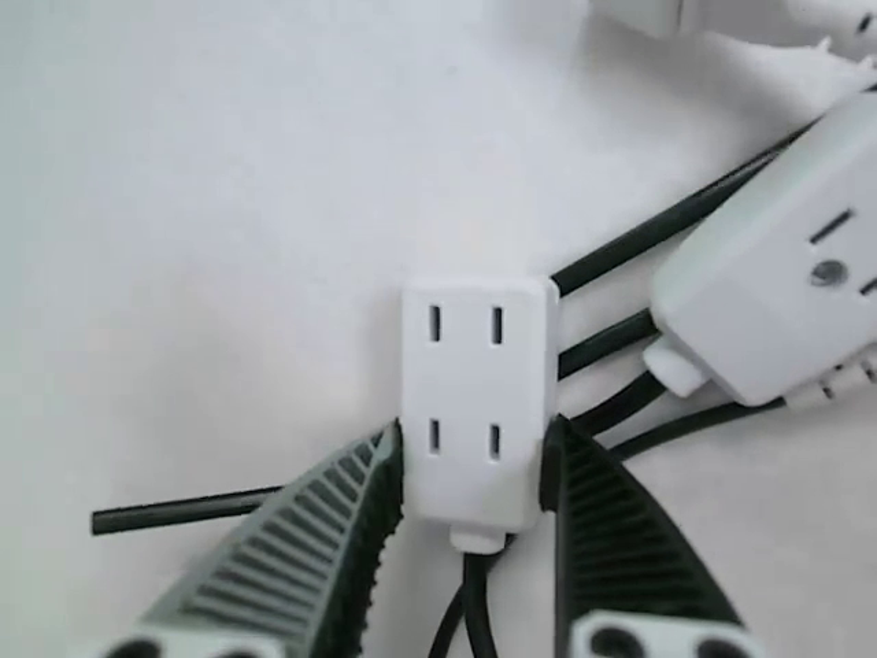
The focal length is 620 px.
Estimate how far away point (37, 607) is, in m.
0.17
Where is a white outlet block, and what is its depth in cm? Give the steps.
Pixel: (476, 358)
Edge pixels: (475, 552), (481, 278)
Span in the image = sqrt((481 - 475)^2 + (552 - 278)^2) = 274 px
Real span ≈ 5.6 cm
Distance from the camera = focal length * real span / span in the image = 620 * 5.6 / 274 = 12.7 cm
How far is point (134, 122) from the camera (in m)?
0.14
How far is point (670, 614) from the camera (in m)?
0.08
